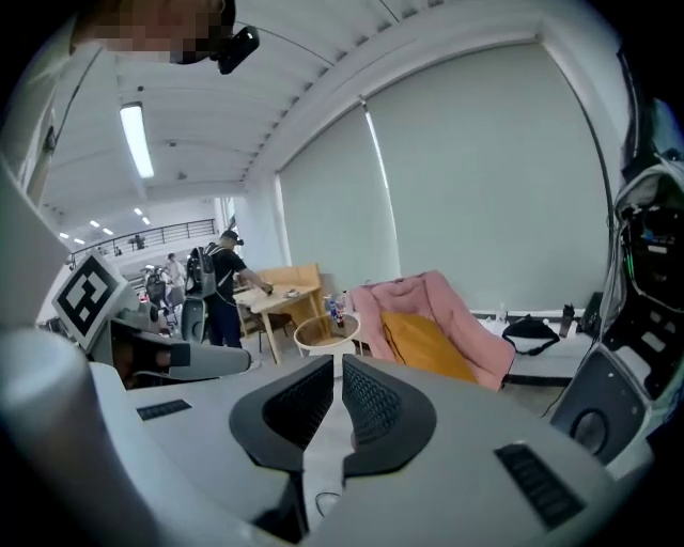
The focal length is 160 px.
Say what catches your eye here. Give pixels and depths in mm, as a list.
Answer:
- chair (476, 332): 685 mm
- pillow (428, 345): 644 mm

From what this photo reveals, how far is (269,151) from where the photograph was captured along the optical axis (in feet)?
6.16

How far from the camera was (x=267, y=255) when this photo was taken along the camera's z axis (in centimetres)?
269.9

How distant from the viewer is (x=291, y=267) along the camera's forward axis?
2173mm

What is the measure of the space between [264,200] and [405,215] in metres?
2.23

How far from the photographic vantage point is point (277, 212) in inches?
91.56

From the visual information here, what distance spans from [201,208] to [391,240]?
19.810 ft

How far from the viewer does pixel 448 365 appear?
0.56 m

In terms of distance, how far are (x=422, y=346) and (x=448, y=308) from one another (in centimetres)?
40.7

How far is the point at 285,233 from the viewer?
2.43 m

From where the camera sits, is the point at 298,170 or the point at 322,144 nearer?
the point at 322,144

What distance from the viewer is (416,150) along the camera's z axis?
40.24 inches

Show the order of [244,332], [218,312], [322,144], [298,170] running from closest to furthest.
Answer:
1. [218,312]
2. [322,144]
3. [298,170]
4. [244,332]

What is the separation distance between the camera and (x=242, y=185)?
266.5 centimetres

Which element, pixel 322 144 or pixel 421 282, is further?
pixel 322 144

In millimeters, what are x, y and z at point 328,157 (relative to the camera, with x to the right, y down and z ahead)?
(-143, -1308, 1588)

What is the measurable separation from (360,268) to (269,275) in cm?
168.8

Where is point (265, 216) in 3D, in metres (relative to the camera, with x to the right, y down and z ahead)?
(-1.251, -0.950, 2.448)
